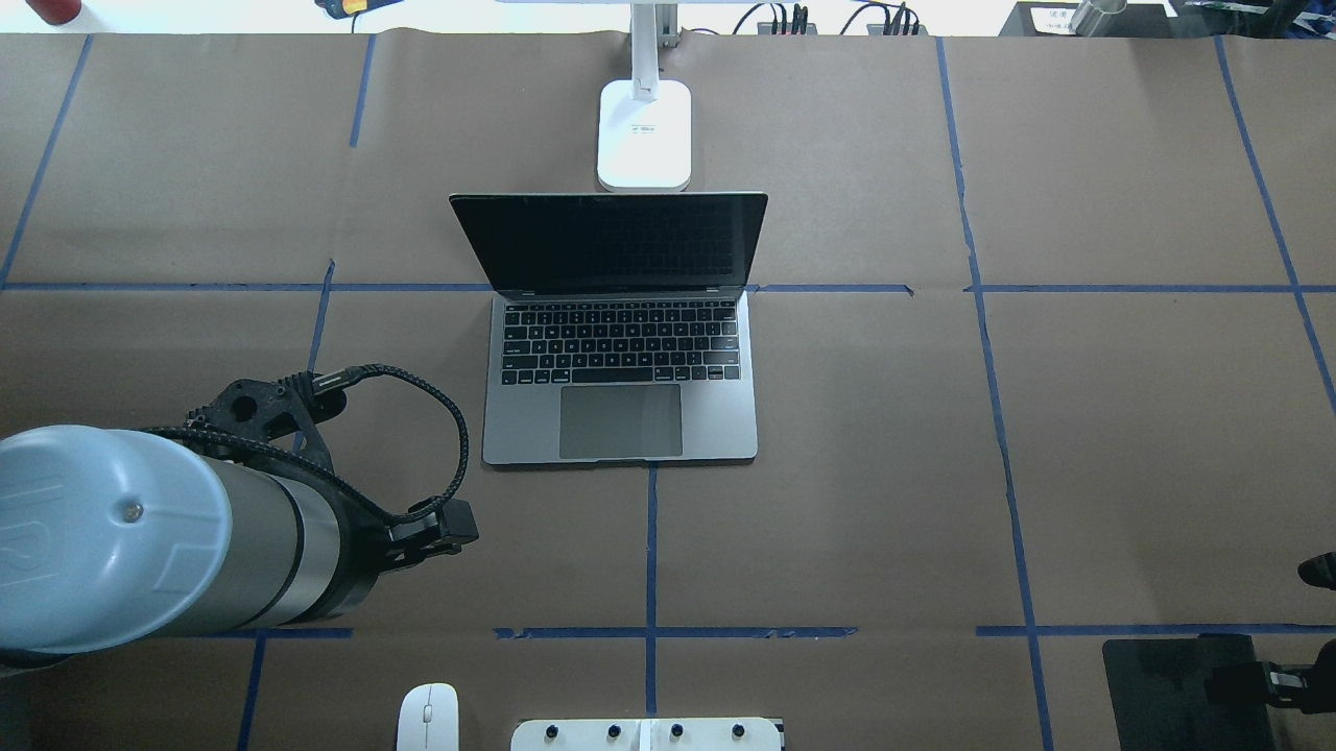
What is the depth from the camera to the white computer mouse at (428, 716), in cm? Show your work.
Physical size ~ 5.9 cm
Edges: (398, 716), (459, 716)
Apparent size = 459 - 398 = 61 px
Focal length ~ 730 px
Depth = focal length * physical size / apparent size = 730 * 5.9 / 61 = 70.6 cm
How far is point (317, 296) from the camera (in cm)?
89.2
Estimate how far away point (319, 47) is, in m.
1.027
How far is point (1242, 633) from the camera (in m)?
0.747
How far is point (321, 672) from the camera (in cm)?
73.8
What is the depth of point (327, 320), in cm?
87.6
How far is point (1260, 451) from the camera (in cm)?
83.1
